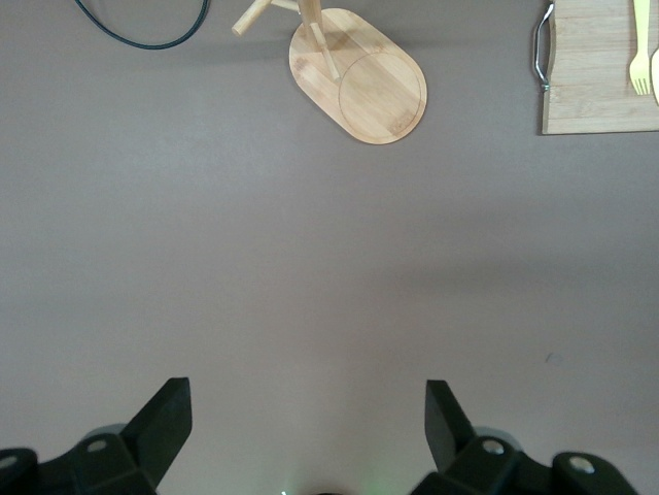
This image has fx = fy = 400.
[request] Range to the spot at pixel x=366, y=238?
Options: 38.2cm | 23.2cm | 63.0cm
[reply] 63.0cm
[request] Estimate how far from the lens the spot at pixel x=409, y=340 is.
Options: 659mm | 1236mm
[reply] 659mm
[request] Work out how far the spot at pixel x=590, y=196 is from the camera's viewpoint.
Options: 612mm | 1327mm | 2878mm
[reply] 612mm
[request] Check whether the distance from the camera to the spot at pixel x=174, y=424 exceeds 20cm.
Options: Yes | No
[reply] No
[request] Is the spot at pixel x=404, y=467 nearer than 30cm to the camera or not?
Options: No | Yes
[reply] No
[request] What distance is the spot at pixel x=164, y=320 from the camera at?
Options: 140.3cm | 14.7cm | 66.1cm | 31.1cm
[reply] 66.1cm
